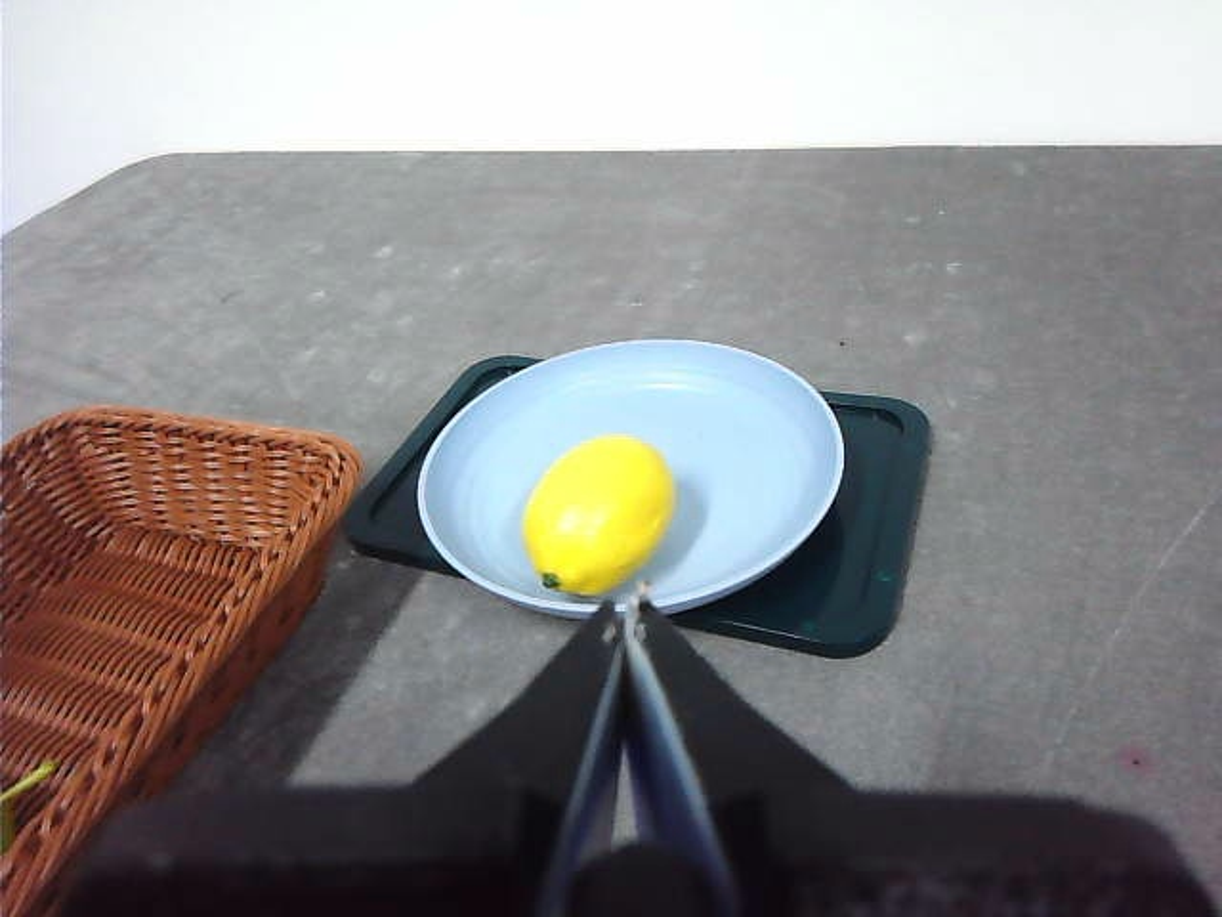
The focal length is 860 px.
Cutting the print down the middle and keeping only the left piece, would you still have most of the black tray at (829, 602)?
no

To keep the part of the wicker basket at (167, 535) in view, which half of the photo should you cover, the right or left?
right

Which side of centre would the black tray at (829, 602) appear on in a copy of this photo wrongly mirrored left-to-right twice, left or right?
right

